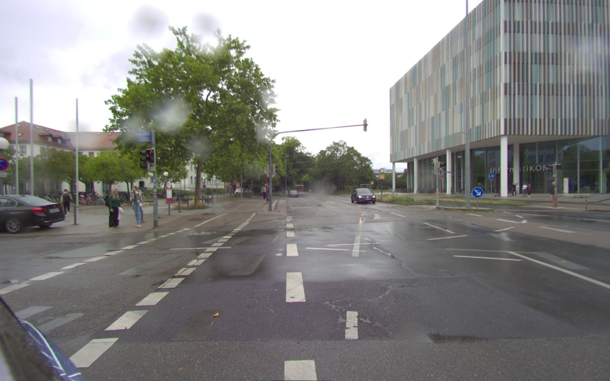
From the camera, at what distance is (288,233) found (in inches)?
386

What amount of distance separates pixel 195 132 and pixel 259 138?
24.6 ft

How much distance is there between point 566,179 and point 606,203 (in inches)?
1129

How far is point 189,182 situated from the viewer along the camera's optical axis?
68.5m

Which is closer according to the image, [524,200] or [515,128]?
[524,200]

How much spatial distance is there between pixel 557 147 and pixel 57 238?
195 feet

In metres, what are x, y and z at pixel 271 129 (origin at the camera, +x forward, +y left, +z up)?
(20.61, 1.84, 3.79)

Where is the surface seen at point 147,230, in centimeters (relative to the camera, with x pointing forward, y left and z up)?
(1210, 583, -151)

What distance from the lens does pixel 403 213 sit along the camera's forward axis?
16.6 m

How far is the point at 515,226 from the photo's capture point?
10.1 meters

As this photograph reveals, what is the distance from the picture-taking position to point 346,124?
2229 cm

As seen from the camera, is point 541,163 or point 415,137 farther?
point 415,137

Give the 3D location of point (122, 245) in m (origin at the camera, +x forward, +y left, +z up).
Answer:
(13.26, 7.43, -2.28)

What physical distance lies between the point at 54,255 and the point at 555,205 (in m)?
28.6

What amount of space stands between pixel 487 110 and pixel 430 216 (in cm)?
3942

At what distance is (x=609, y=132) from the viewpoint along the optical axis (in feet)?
140

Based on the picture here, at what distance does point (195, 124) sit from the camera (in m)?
18.2

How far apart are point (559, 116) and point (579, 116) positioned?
9.70ft

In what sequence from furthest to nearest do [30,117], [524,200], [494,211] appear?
1. [524,200]
2. [30,117]
3. [494,211]

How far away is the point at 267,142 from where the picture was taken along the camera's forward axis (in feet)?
79.1

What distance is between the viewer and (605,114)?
42867mm

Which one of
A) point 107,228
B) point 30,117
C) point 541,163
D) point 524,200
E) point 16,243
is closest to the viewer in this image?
point 16,243
